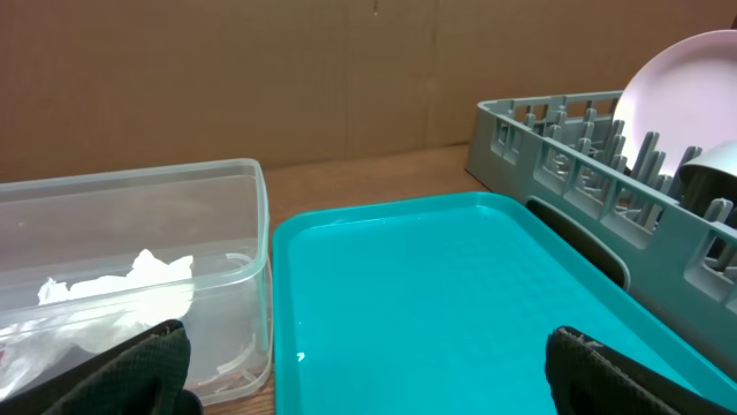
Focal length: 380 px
| remaining stroke from fingertips to the square grey plastic dish rack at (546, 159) | 13.5 inches |
| the square grey plastic dish rack left-right relation to gripper | right |
